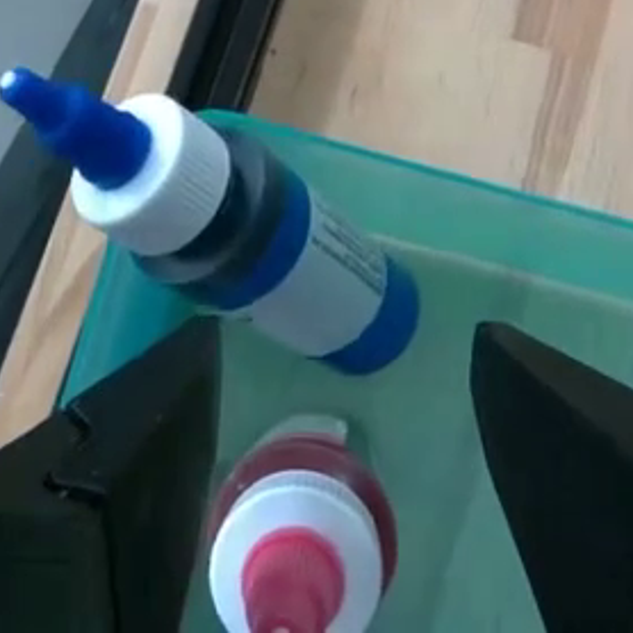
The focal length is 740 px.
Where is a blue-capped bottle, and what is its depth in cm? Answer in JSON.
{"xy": [185, 190], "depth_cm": 12.5}
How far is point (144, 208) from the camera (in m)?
0.123
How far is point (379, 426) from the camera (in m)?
0.210
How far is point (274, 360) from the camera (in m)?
0.215
